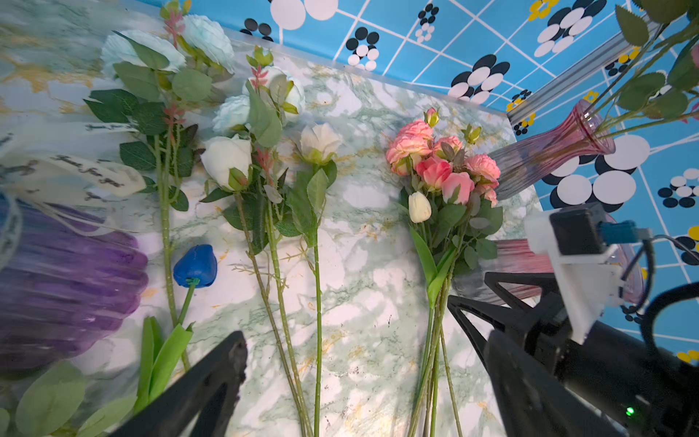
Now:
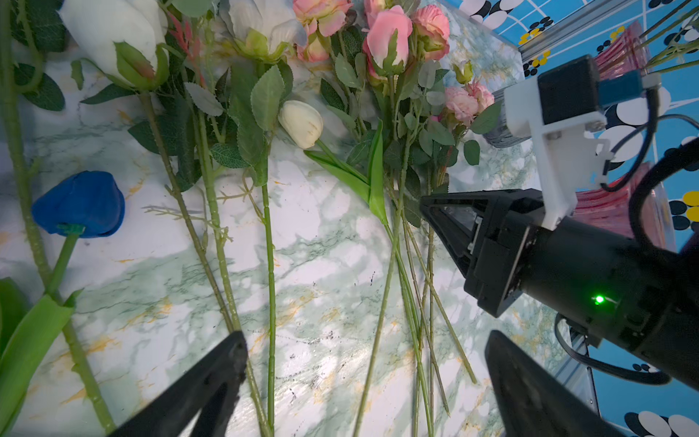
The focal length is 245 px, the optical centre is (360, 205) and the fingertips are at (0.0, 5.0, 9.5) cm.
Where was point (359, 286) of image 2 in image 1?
[378, 327]
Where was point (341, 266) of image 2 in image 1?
[362, 309]
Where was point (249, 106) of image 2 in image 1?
[304, 194]
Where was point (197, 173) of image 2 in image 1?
[265, 242]
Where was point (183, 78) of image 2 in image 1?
[258, 181]
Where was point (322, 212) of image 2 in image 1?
[346, 266]
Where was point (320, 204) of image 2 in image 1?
[344, 259]
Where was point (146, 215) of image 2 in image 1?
[231, 272]
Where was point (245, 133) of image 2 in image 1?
[297, 212]
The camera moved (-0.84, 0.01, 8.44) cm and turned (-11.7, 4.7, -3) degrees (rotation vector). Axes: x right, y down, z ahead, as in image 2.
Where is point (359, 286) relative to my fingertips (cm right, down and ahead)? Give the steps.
Same point in image 1: (378, 327)
Lens distortion: small, but non-square pixels can throw off triangulation
Depth: about 28.6 cm
Right of the camera: about -0.2 cm
Down from the camera: about 8.8 cm
From the fingertips = (right, down, depth) - fingertips = (-0.2, 8.8, 28.6) - (0.0, 5.0, 9.5) = (-0.2, 3.8, 19.1) cm
Between the fingers? no
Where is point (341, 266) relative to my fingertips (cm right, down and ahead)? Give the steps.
Same point in image 1: (362, 309)
Lens distortion: small, but non-square pixels can throw off triangulation
Depth: about 27.7 cm
Right of the camera: about -2.2 cm
Down from the camera: about 6.4 cm
From the fingertips = (right, down, depth) - fingertips = (-2.2, 6.4, 27.7) - (0.0, 5.0, 9.5) = (-2.2, 1.4, 18.2) cm
Between the fingers? no
